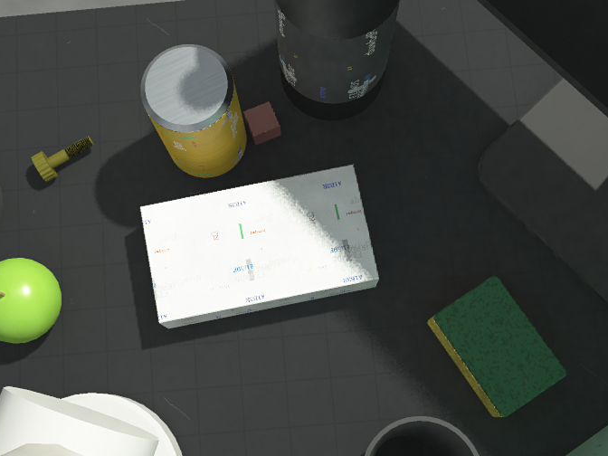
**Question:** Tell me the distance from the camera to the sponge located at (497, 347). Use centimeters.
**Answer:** Roughly 62.1 cm.

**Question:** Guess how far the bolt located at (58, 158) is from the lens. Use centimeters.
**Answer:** Roughly 68.0 cm.

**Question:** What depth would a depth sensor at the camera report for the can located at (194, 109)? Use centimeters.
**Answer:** Roughly 57.6 cm.

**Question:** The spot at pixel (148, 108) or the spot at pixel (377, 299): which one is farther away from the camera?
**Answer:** The spot at pixel (377, 299).

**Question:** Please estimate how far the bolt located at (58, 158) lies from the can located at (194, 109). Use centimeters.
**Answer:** Roughly 16.5 cm.

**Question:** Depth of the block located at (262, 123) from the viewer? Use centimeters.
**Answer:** Roughly 67.8 cm.

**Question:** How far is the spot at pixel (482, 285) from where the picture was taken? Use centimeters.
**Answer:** Roughly 63.1 cm.

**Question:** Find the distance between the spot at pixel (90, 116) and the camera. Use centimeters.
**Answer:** Roughly 70.6 cm.

